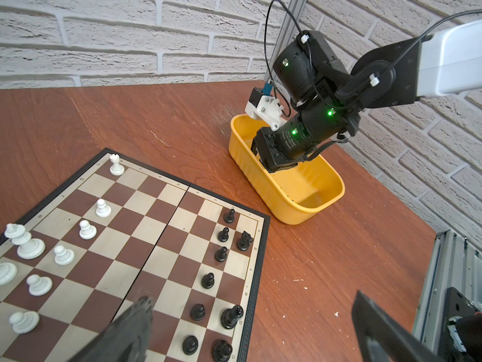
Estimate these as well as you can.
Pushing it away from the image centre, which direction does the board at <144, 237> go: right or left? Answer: left
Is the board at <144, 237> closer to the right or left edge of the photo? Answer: left
